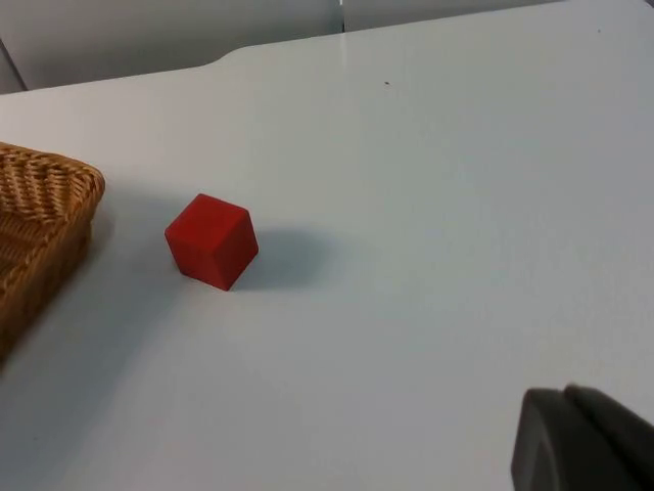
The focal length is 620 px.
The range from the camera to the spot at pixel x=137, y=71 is 793 millimetres.
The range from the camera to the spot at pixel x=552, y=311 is 460 millimetres.
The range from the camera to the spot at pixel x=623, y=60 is 665 millimetres.
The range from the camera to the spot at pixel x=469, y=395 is 422 millimetres.
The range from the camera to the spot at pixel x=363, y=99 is 666 millimetres.
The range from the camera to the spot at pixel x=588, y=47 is 687 millimetres.
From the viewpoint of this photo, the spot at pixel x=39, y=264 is 481 millimetres away.
